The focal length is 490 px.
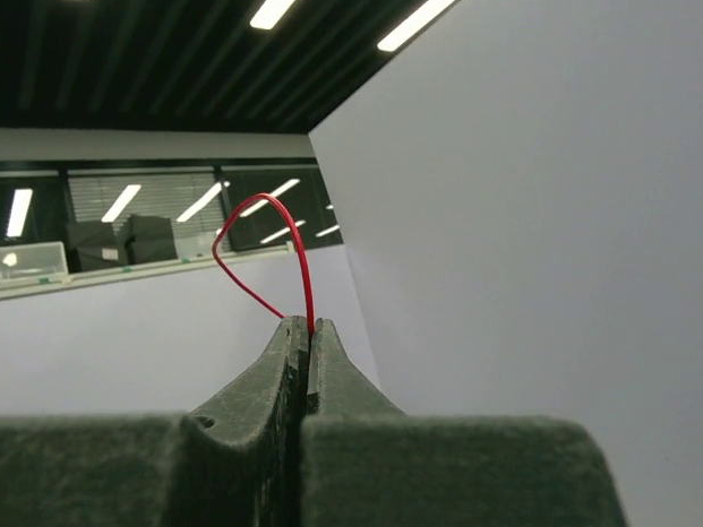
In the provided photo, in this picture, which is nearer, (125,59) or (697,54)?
(697,54)

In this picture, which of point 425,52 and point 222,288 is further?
point 222,288

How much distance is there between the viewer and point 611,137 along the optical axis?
0.62m

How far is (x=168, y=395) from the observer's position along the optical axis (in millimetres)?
841

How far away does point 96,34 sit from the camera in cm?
196.8

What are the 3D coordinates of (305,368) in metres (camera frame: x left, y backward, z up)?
(0.010, -0.103, -0.022)

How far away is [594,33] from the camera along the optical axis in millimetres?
610

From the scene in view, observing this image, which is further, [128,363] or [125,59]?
[125,59]

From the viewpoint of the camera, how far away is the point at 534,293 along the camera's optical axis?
0.75 metres

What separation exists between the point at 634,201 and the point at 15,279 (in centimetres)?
219.3

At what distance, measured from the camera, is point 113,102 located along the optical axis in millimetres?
2407

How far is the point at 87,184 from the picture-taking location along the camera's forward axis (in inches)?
99.66

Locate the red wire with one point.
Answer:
(305, 269)

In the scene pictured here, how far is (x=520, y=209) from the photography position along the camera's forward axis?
0.74 meters

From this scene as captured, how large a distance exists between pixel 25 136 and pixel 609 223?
2636 mm

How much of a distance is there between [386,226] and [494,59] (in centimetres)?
36.8

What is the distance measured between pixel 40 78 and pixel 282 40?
3.611ft

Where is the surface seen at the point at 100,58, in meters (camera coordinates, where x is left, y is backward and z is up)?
(1.104, -2.097, 0.902)
